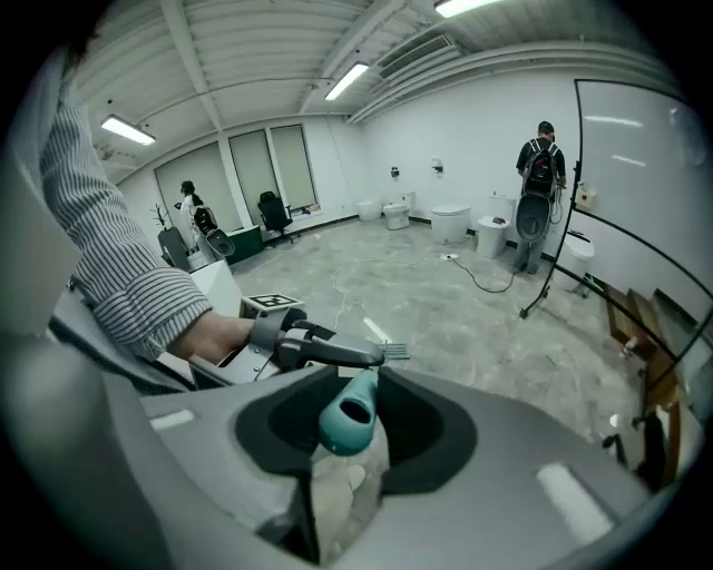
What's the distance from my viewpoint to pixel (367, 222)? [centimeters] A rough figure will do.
391
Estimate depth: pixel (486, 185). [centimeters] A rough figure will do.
195
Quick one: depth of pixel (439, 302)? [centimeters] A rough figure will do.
130
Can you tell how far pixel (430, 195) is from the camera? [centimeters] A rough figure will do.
291
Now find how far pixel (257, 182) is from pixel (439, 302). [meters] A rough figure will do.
4.21
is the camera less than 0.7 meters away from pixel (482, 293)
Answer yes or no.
no
